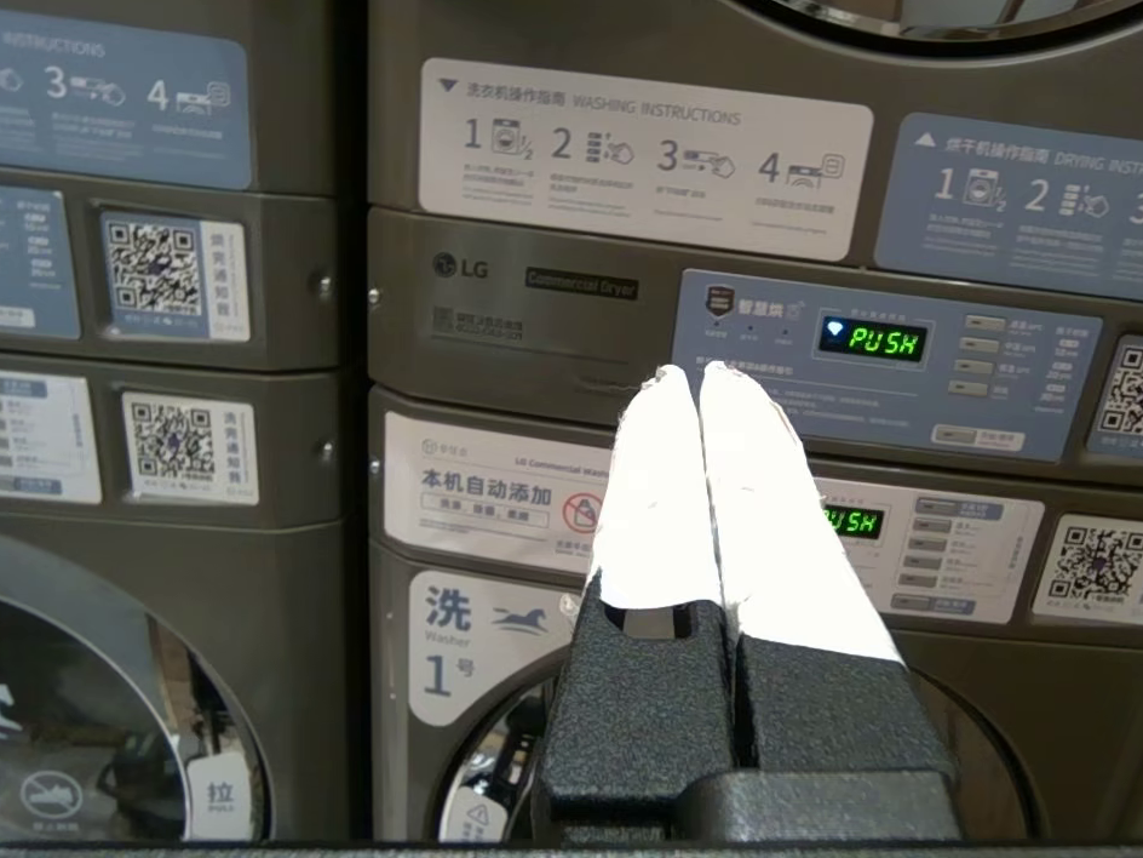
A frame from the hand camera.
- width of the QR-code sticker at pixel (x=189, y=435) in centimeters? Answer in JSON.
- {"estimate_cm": 9.7}
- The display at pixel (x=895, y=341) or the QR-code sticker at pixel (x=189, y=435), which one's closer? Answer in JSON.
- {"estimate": "display"}
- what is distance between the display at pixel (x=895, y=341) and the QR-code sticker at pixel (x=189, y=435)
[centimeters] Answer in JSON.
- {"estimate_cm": 52.8}
